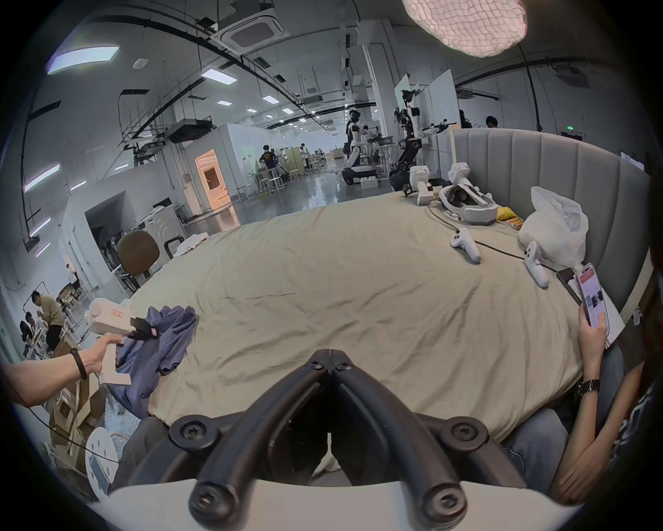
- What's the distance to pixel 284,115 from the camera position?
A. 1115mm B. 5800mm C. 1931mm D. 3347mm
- B
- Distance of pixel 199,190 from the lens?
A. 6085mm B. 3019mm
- A
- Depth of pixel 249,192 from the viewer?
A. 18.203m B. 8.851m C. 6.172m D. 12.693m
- C
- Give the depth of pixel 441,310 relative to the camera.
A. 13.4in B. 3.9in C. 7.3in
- A
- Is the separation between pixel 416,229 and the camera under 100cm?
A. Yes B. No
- A
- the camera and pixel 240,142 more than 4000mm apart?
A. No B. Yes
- B
